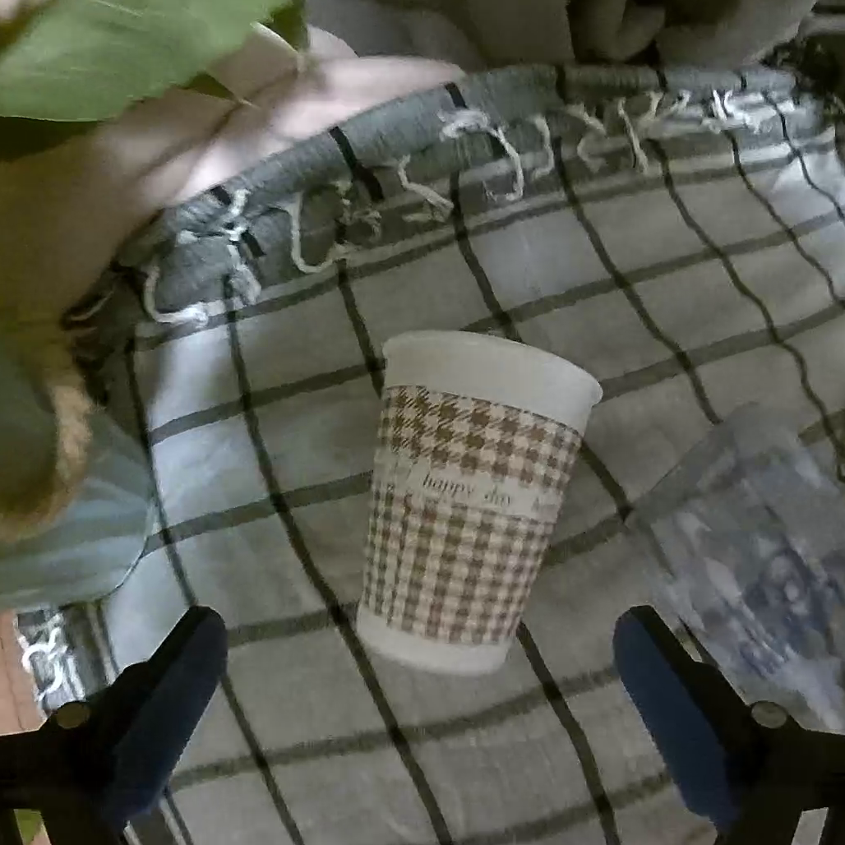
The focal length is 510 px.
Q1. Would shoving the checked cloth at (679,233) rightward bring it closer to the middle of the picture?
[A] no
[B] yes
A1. A

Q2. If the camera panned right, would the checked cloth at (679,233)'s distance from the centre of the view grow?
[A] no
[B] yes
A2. A

